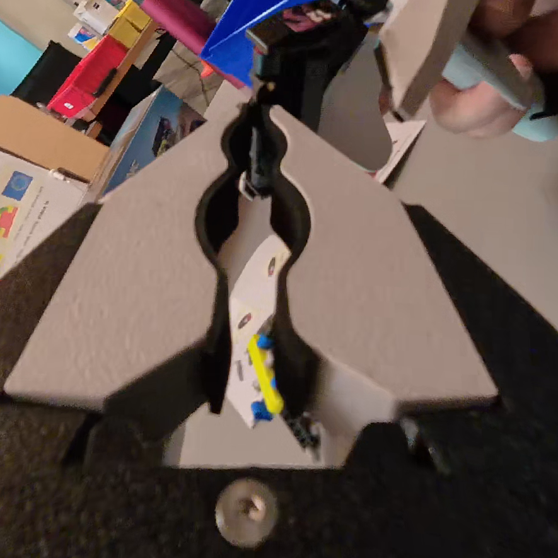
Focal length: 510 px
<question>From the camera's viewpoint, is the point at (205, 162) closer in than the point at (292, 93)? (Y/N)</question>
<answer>Y</answer>
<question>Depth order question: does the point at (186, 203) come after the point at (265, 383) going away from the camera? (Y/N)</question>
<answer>N</answer>
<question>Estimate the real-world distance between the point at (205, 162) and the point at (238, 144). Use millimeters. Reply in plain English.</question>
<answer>Measured point to point, the point at (205, 162) and the point at (238, 144) are 15 mm apart.</answer>
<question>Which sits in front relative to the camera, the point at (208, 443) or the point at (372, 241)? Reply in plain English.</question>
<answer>Looking at the point at (208, 443) and the point at (372, 241), what sits nearer the lens is the point at (372, 241).</answer>
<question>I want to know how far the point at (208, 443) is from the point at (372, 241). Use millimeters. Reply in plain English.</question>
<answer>A string stretched from the point at (208, 443) to the point at (372, 241) would measure 357 mm.</answer>
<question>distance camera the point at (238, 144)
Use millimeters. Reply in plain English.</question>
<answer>Along the camera's viewing axis, the point at (238, 144) is 117 mm out.</answer>
